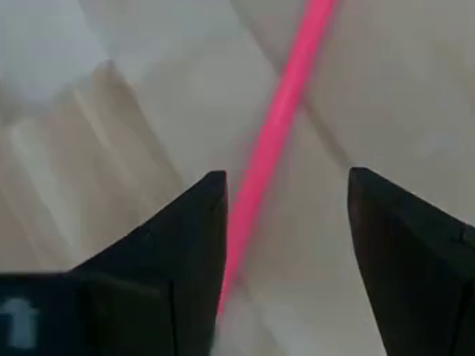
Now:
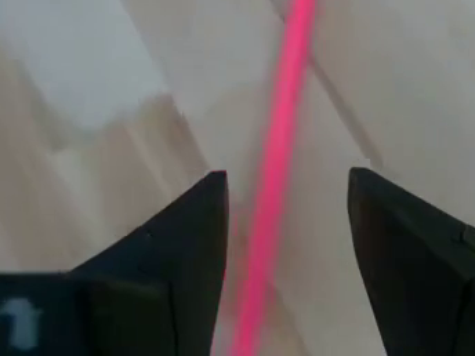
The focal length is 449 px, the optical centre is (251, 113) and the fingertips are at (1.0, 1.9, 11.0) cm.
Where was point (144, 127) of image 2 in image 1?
[92, 99]
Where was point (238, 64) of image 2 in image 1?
[177, 28]
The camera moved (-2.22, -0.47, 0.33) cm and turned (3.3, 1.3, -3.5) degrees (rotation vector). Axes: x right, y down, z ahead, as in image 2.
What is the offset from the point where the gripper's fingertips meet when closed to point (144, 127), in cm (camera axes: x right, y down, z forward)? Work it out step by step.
Same point in image 1: (92, 99)
Lens distortion: small
Corrected for the turn = (92, 99) rotated by (-3.3, -1.3, 3.5) degrees = (81, 115)
Parallax in x = 81 − 144 = -63 px
Pixels from centre = 81 − 251 = -170 px
Depth = (focal length × move right − pixels from centre × move ahead) / parallax = (449 × (-2.22) − (-170) × 0.33) / (-63) = (-996.78 − (-56.1)) / (-63) = -940.68 / (-63) = 14.9 cm
Right of the camera = (x − centre x) × depth / focal length = (144 − 251) × 14.9 / 449 = -3.6 cm
Down from the camera = (y − centre y) × depth / focal length = (127 − 113) × 14.9 / 449 = 0.5 cm
Offset = (right, down, depth) − fingertips = (-3.6, 0.5, 14.9) − (1.0, 1.9, 11.0) = (-4.6, -1.4, 3.9) cm
Is that point where the fingertips would close? no
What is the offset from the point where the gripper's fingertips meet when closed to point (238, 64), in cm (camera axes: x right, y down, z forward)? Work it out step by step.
Same point in image 1: (177, 28)
Lens distortion: small
Corrected for the turn = (177, 28) rotated by (-3.3, -1.3, 3.5) degrees = (172, 50)
Parallax in x = 172 − 238 = -66 px
Pixels from centre = 172 − 251 = -79 px
Depth = (focal length × move right − pixels from centre × move ahead) / parallax = (449 × (-2.22) − (-79) × 0.33) / (-66) = (-996.78 − (-26.07)) / (-66) = -970.71 / (-66) = 14.7 cm
Right of the camera = (x − centre x) × depth / focal length = (238 − 251) × 14.7 / 449 = -0.4 cm
Down from the camera = (y − centre y) × depth / focal length = (64 − 113) × 14.7 / 449 = -1.6 cm
Offset = (right, down, depth) − fingertips = (-0.4, -1.6, 14.7) − (1.0, 1.9, 11.0) = (-1.4, -3.5, 3.7) cm
Is that point where the fingertips would close? no
